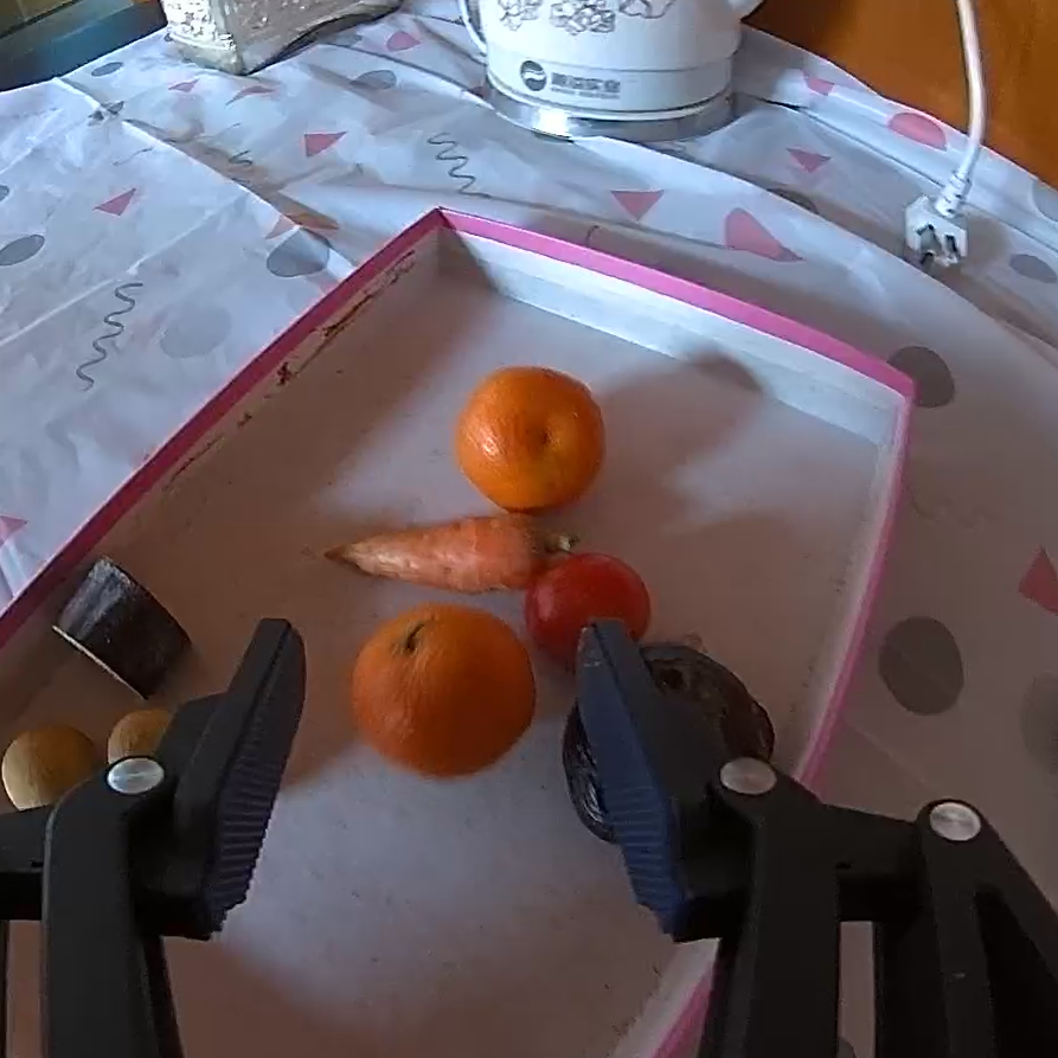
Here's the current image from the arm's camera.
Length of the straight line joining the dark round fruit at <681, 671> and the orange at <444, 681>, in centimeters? 5.5 cm or so.
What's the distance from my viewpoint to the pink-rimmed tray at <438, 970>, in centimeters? Its depth is about 13.3 cm.
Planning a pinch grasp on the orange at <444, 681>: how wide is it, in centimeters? 3.9 cm
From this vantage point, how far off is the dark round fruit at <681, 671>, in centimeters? Maybe 15.3 cm.
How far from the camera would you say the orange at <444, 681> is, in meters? Somewhere near 0.141 m.
